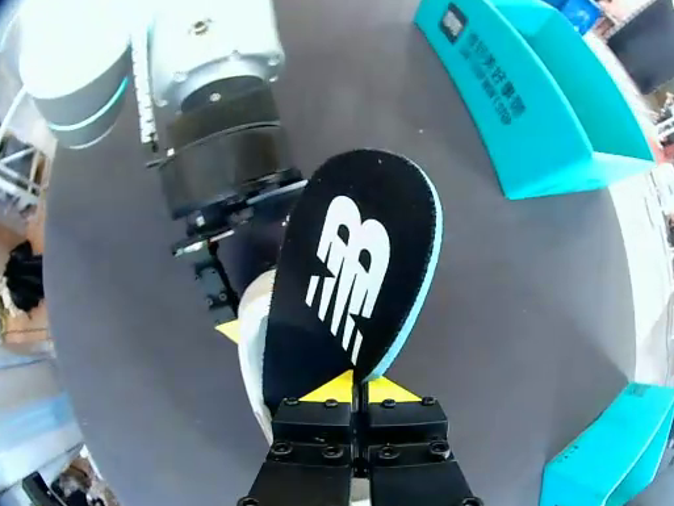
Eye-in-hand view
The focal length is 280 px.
The spot at pixel x=447, y=296 and the black insole at x=348, y=268 sit about 19.6 cm from each other.
Given the black insole at x=348, y=268 and the spot at pixel x=472, y=266, the farther one from the lens is the spot at pixel x=472, y=266.
The photo places the spot at pixel x=589, y=302 at a depth of 28.6 cm.
The camera is separated from the spot at pixel x=435, y=130 by 30.0 cm.
Depth comparison of the spot at pixel x=393, y=259 and the spot at pixel x=447, y=296: the farther is the spot at pixel x=447, y=296.
The spot at pixel x=532, y=213 has a depth from the camera of 29.6 cm.
Relative to the camera, the spot at pixel x=526, y=251 sits at a depth of 28.6 cm.
